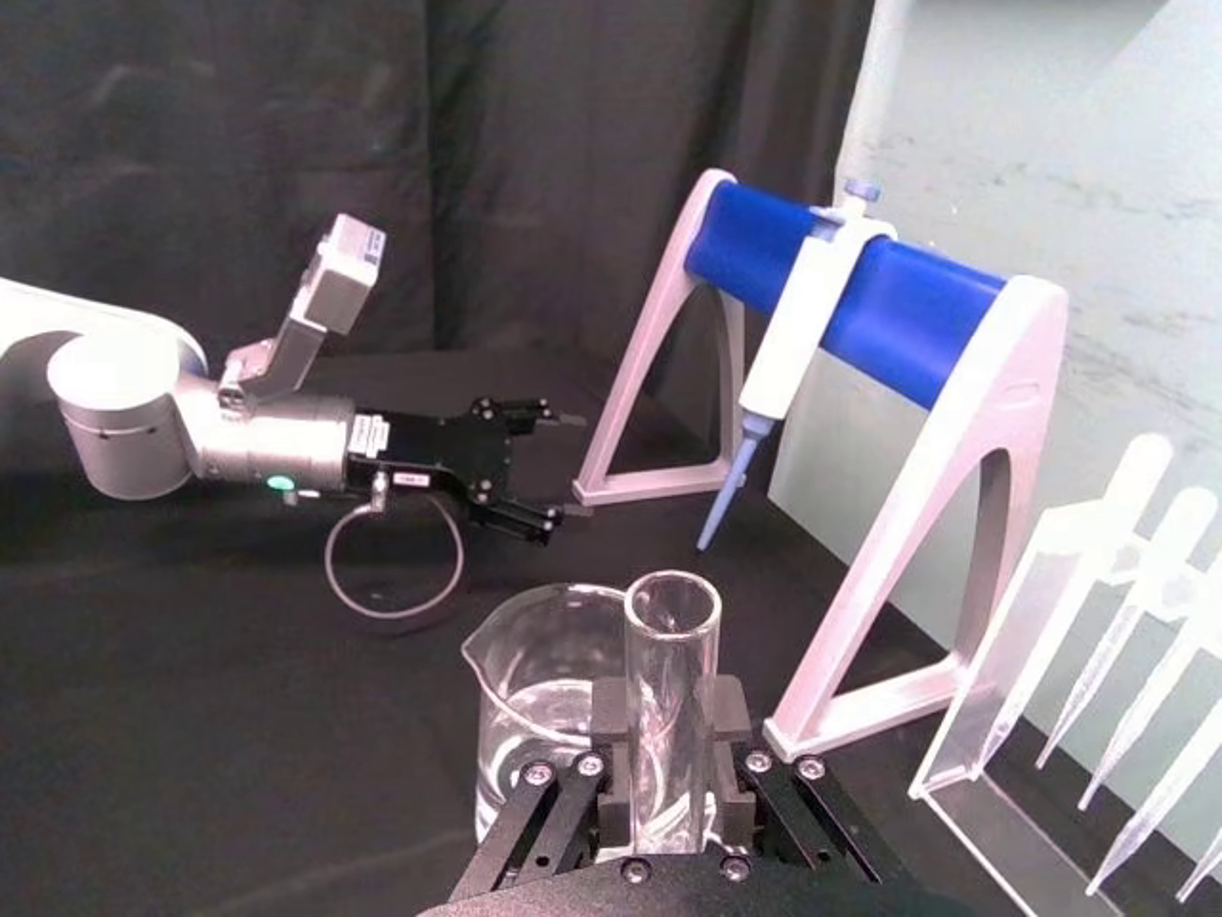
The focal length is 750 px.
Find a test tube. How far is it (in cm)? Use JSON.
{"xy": [663, 725], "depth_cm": 13.8}
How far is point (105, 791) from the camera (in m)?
0.361
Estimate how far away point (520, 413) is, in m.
0.502
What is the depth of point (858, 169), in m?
0.898
